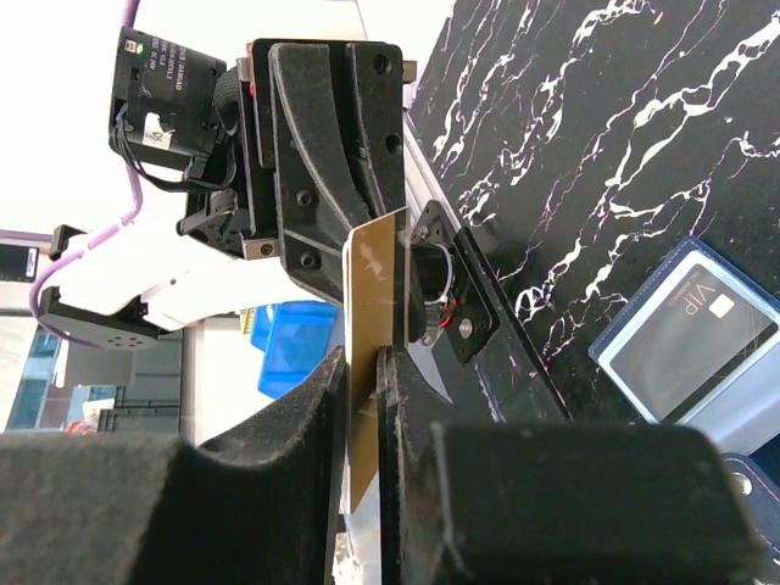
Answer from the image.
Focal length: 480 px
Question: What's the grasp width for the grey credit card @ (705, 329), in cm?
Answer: 5.2 cm.

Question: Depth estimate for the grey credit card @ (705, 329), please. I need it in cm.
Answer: 26.2 cm.

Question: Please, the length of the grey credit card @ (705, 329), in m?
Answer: 0.083 m.

